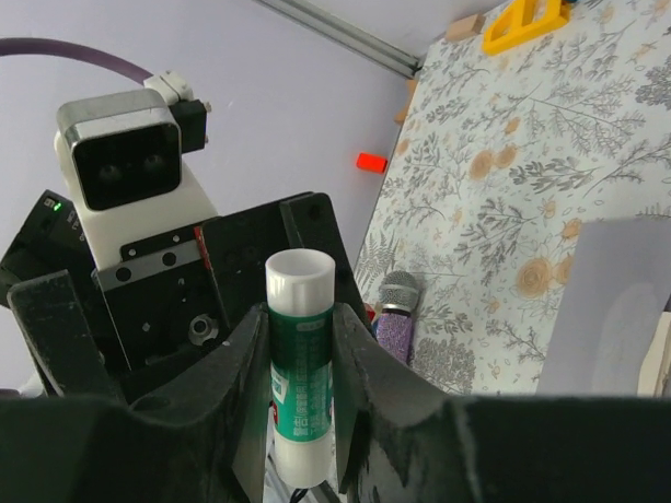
which is deeper the surface at (427, 240) or the surface at (640, 88) the surface at (427, 240)
depth from camera for the surface at (366, 141) 894 mm
distance camera the surface at (298, 289) 130 mm
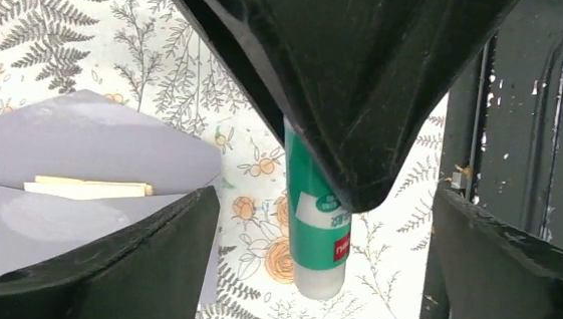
which is deeper the surface at (413, 310) or the surface at (287, 26) the surface at (413, 310)
depth from camera for the surface at (444, 144) 345 mm
distance camera the surface at (361, 194) 106 mm
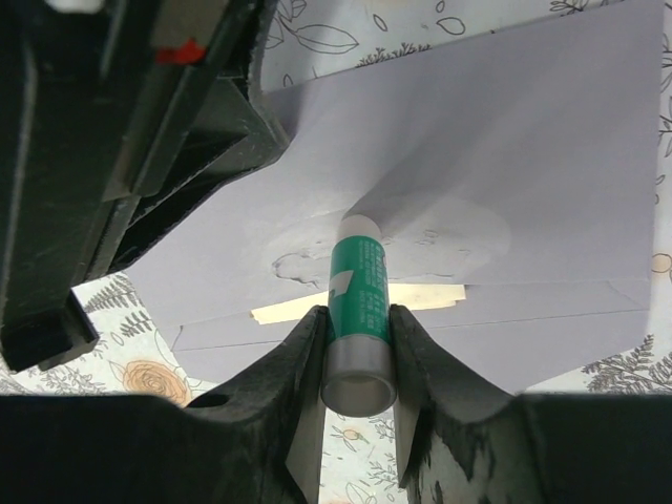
which is deeper the surface at (558, 75) or the surface at (290, 438) the surface at (558, 75)
depth from camera for the surface at (297, 95) 159 mm
distance camera the surface at (263, 75) 159 mm
